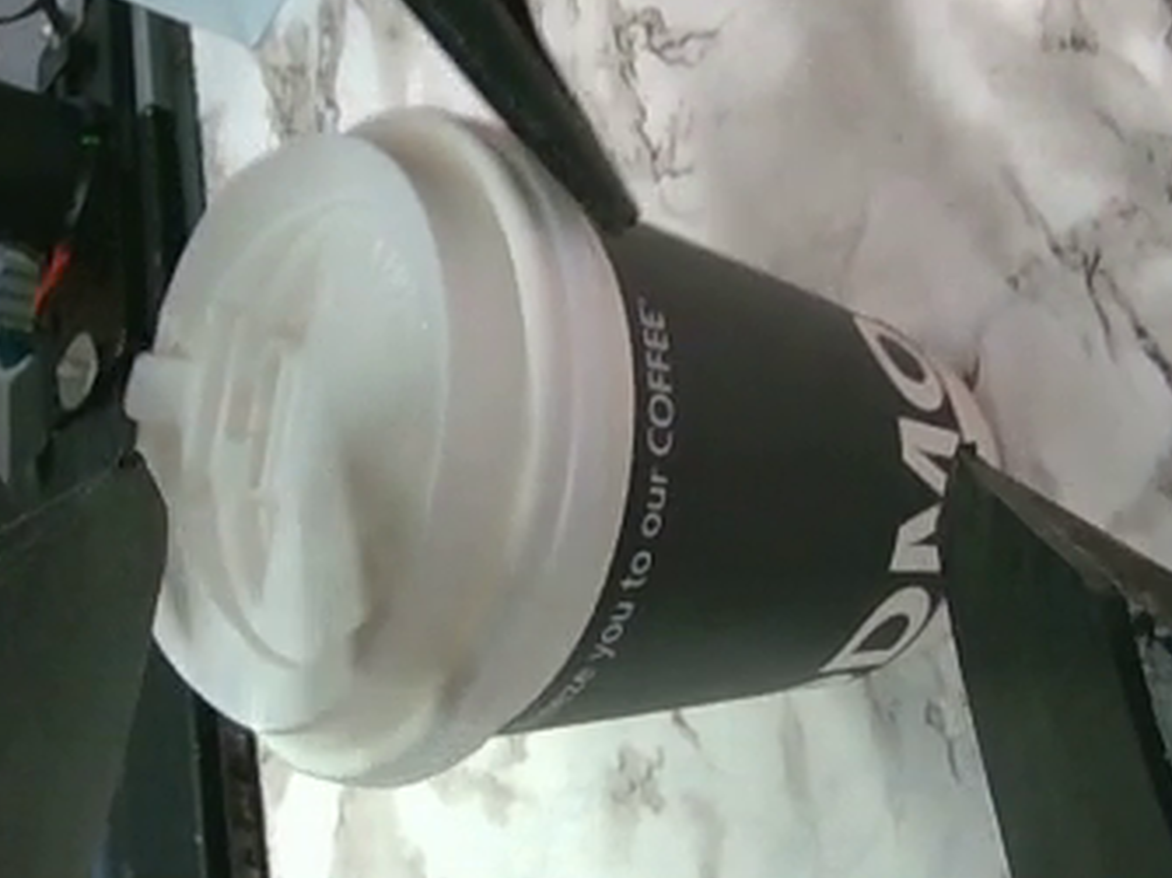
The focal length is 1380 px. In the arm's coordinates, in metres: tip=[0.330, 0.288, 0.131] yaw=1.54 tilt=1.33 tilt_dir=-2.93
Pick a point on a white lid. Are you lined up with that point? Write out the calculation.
White lid: at (358, 400)
Spot straight below the gripper: (577, 509)
Gap right in the picture ≈ -0.024 m
Gap up in the picture ≈ 0.015 m
Picture right, in the arm's axes = (cos(yaw), sin(yaw)) = (cos(1.54), sin(1.54)) = (0.031, 1.000)
Picture up, in the arm's axes = (-sin(yaw), cos(yaw)) = (-1.000, 0.031)
Move = gap right × picture right + gap up × picture up = -0.024 × (0.031, 1.000) + 0.015 × (-1.000, 0.031) = (-0.016, -0.024) m
New position = tip + move = (0.330, 0.288) + (-0.016, -0.024) = (0.314, 0.264) m
Length of the move = √((-0.016)² + (-0.024)²) = 0.029 m
Lined up (within 0.02 m)? 0.029 ≥ 0.02, so no
